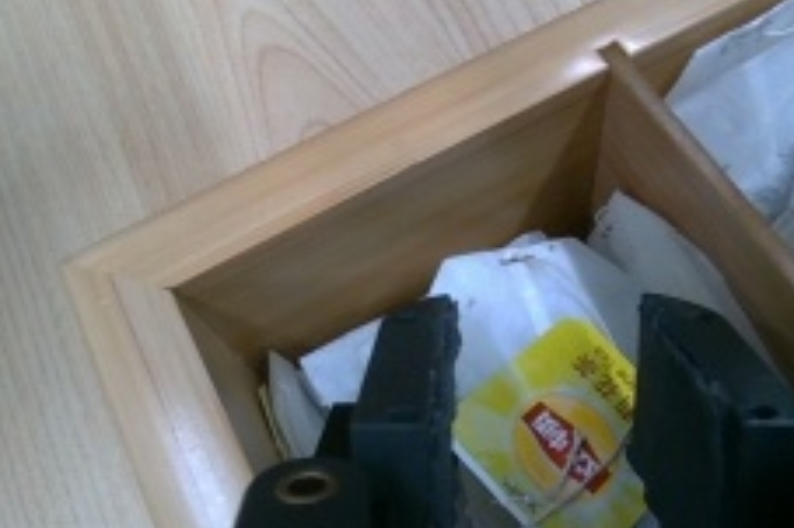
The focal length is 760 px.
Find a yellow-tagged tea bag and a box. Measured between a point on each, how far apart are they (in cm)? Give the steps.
Yellow-tagged tea bag: pixel (540, 424), depth ≈ 10.5 cm
Box: pixel (491, 155), depth ≈ 10.8 cm
Offset in the image plane ≈ 3.8 cm
Depth offset = 10.8 - 10.5 = 0.3 cm
Total distance = √(offset in the image plane² + depth offset²) = √(3.8² + 0.3²) = 3.8 cm
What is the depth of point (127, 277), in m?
0.096
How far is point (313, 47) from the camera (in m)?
0.206
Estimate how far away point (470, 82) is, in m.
0.105
